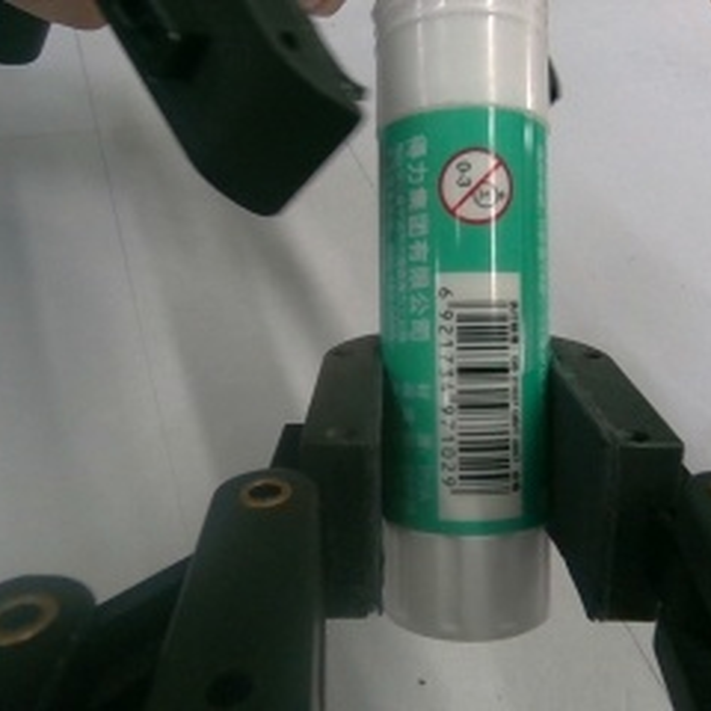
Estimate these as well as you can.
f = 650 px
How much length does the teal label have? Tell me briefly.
Around 0.057 metres, longest side.
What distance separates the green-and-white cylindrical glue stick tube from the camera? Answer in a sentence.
It's 0.087 metres away.
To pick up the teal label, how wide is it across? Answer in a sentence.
I'd estimate 0.023 metres.
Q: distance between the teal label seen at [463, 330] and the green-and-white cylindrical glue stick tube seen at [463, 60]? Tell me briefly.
About 0.036 metres, straight-line.
